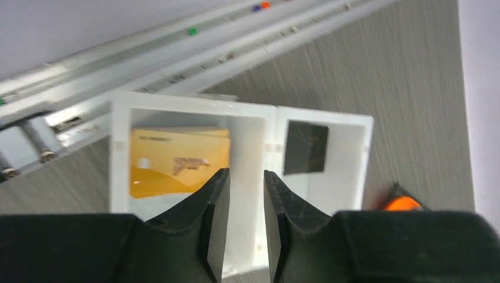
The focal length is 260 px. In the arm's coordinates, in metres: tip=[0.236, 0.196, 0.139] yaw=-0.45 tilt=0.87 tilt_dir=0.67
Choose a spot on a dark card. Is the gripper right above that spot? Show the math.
Dark card: pixel (308, 135)
Spot straight below the gripper: (198, 151)
Error right in the image ~ 0.124 m
Error up in the image ~ 0.011 m
Image right, in the arm's axes = (cos(yaw), sin(yaw)) = (cos(-0.45), sin(-0.45)) = (0.900, -0.435)
Image up, in the arm's axes = (-sin(yaw), cos(yaw)) = (0.435, 0.900)
Move = error right * image right + error up * image up = 0.124 * (0.900, -0.435) + 0.011 * (0.435, 0.900) = (0.116, -0.044) m
Target = tip + move = (0.236, 0.196) + (0.116, -0.044) = (0.352, 0.152) m
Distance to move = sqrt(0.116**2 + (-0.044)**2) = 0.124 m
Lined up (within 0.02 m)? 0.124 >= 0.02, so no
